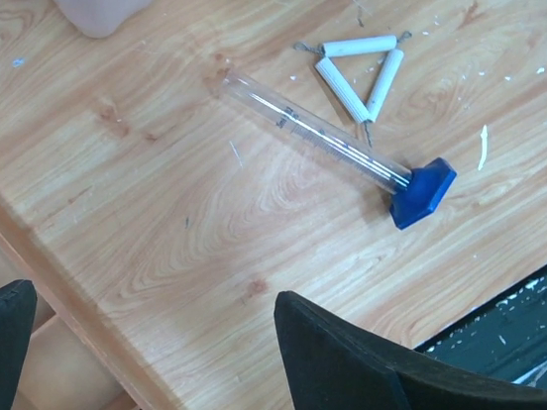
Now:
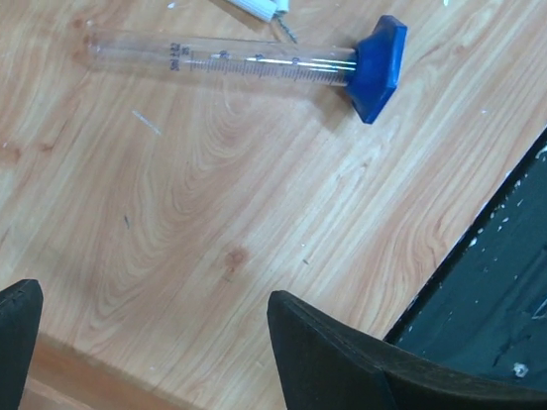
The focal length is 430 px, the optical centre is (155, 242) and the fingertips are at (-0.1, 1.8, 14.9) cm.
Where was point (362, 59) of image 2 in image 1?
[416, 181]
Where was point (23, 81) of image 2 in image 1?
[156, 79]
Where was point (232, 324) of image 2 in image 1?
[231, 338]
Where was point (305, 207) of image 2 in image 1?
[324, 271]
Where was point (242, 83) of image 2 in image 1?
[318, 158]
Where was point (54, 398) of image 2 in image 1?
[81, 338]
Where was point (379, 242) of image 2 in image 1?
[366, 320]
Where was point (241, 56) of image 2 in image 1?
[332, 139]
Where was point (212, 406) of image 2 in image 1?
[186, 399]
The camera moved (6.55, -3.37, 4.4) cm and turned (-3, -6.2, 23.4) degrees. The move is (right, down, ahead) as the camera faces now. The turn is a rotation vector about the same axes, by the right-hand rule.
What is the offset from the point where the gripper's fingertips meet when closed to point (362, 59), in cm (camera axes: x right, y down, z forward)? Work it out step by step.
Same point in image 1: (416, 181)
Lens distortion: small
Without the rotation = (416, 181) rotated by (3, 6.2, -23.4) degrees = (432, 35)
Parallax in x = 432 - 362 = 70 px
Pixels from centre = 432 - 155 = 277 px
Depth = (focal length * move right - pixels from centre * move ahead) / parallax = (430 * 6.55 - 277 * 4.4) / 70 = (2816.5 - 1218.8) / 70 = 1597.7 / 70 = 22.8 cm
Right of the camera ~ 11.2 cm
Down from the camera ~ -9.8 cm
From the fingertips = (right, down, depth) - fingertips = (11.2, -9.8, 22.8) - (-0.1, 1.8, 14.9) = (11.3, -11.6, 7.9) cm
If I closed now, would that point be between the fingertips? no
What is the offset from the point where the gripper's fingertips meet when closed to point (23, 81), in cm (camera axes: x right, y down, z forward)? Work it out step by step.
Same point in image 1: (156, 79)
Lens distortion: small
Without the rotation = (156, 79) rotated by (3, 6.2, -23.4) degrees = (131, 58)
Parallax in x = 131 - 23 = 108 px
Pixels from centre = 131 - 155 = -24 px
Depth = (focal length * move right - pixels from centre * move ahead) / parallax = (430 * 6.55 - (-24) * 4.4) / 108 = (2816.5 - (-105.6)) / 108 = 2922.1 / 108 = 27.1 cm
Right of the camera = (x - centre x) * depth / focal length = (23 - 155) * 27.1 / 430 = -8.3 cm
Down from the camera = (y - centre y) * depth / focal length = (81 - 242) * 27.1 / 430 = -10.1 cm
From the fingertips = (right, down, depth) - fingertips = (-8.3, -10.1, 27.1) - (-0.1, 1.8, 14.9) = (-8.2, -11.9, 12.2) cm
If I closed now, would that point be between the fingertips? no
